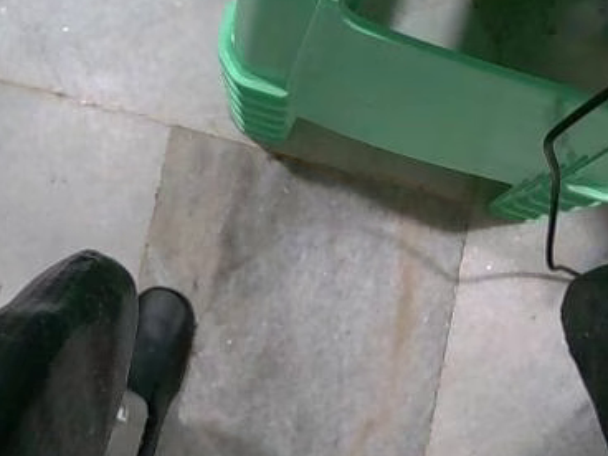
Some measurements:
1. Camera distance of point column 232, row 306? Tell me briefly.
Measured from the camera, point column 232, row 306 is 66.6 cm away.
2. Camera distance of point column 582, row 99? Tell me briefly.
Measured from the camera, point column 582, row 99 is 41.8 cm away.
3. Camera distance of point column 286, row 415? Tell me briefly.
Measured from the camera, point column 286, row 415 is 66.2 cm away.
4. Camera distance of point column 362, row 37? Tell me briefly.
Measured from the camera, point column 362, row 37 is 40.7 cm away.
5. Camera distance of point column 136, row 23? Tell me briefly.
Measured from the camera, point column 136, row 23 is 68.4 cm away.
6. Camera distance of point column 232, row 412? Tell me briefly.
Measured from the camera, point column 232, row 412 is 65.9 cm away.
